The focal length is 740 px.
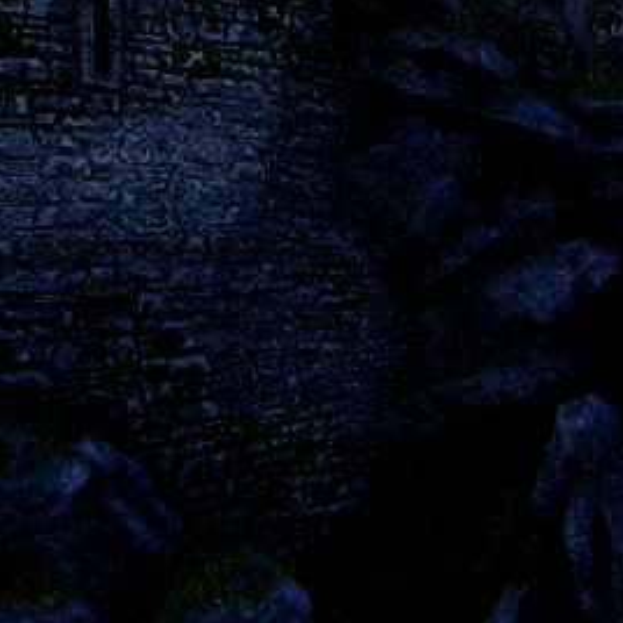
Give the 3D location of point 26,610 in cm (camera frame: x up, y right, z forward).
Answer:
(-438, -400, 1168)

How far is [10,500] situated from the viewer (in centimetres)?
1252

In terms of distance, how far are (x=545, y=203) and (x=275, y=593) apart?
1052 cm

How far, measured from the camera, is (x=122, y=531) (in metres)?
14.0

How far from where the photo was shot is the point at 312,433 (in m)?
17.1

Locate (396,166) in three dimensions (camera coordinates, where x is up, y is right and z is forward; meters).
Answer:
(3.33, 2.08, 17.11)

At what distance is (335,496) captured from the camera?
57.6 feet

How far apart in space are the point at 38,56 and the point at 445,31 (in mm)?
8038

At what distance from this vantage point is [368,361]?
17801 mm

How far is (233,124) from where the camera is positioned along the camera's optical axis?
15877 mm

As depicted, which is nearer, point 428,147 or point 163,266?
point 163,266

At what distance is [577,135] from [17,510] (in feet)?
45.9

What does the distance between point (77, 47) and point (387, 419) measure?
33.1 feet

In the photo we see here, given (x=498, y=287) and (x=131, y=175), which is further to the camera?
(x=498, y=287)

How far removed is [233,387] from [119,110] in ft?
19.3

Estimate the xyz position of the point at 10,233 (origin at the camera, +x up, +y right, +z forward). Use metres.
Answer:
(1.34, -5.07, 14.26)

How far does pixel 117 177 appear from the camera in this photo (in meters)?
15.0

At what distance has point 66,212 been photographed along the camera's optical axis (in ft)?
48.0

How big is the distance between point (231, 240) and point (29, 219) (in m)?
3.83

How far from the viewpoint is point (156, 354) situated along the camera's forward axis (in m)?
15.4
